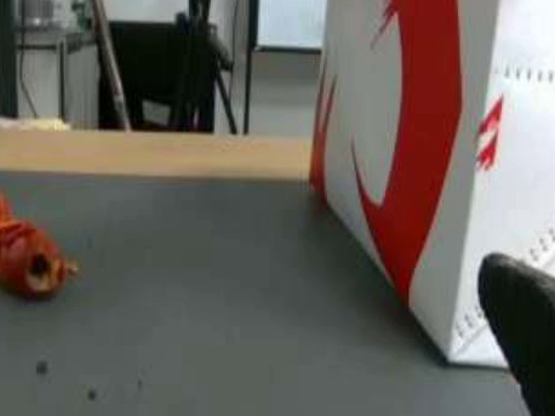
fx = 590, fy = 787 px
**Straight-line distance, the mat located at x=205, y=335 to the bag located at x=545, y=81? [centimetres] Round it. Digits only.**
16

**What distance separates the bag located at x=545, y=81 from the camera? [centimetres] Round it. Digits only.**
26

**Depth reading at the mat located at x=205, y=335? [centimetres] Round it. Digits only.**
28

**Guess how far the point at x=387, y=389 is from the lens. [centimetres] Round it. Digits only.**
25

